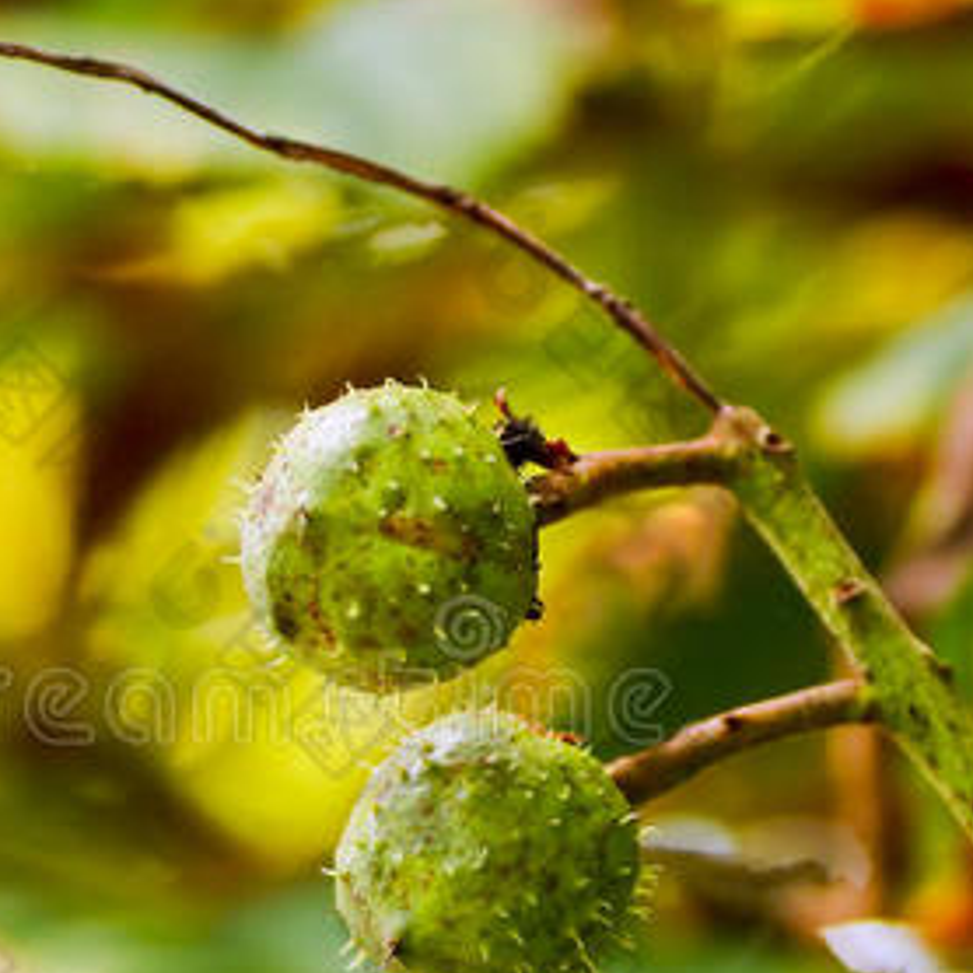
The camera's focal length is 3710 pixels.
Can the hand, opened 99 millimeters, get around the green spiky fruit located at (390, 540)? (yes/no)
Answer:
yes
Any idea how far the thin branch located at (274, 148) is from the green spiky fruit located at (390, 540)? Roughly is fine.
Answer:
about 61 millimeters
